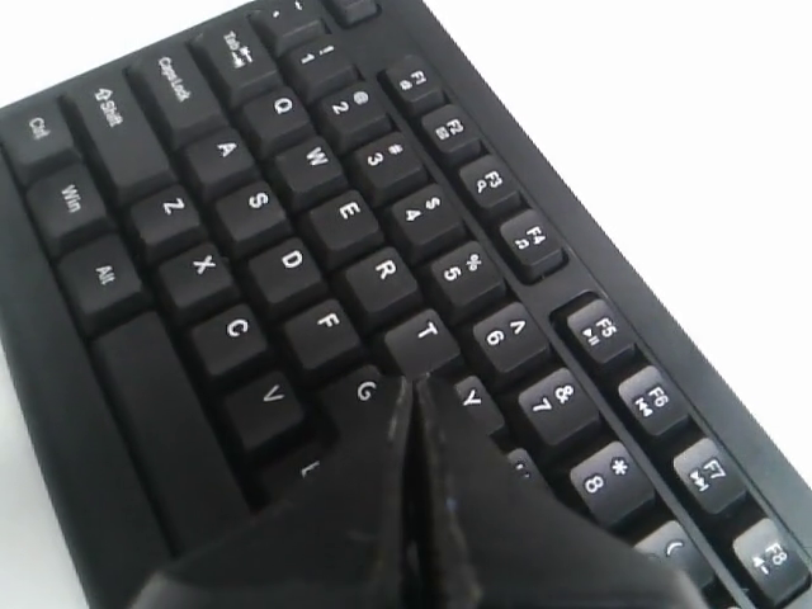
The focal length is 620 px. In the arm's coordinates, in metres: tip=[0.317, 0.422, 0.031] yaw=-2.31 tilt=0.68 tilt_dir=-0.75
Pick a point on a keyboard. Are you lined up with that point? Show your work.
Keyboard: at (253, 215)
Where the gripper would land, going straight down: (409, 459)
Offset right in the image ≈ -0.040 m
Offset up in the image ≈ 0.060 m
Image right, in the arm's axes = (cos(yaw), sin(yaw)) = (cos(-2.31), sin(-2.31)) = (-0.674, -0.739)
Image up, in the arm's axes = (-sin(yaw), cos(yaw)) = (0.739, -0.674)
Move = offset right × image right + offset up × image up = -0.040 × (-0.674, -0.739) + 0.060 × (0.739, -0.674) = (0.071, -0.011) m
Target = tip + move = (0.317, 0.422) + (0.071, -0.011) = (0.388, 0.411) m
Distance to move = √(0.071² + (-0.011)²) = 0.072 m
Lined up (within 0.02 m)? 0.072 ≥ 0.02, so no
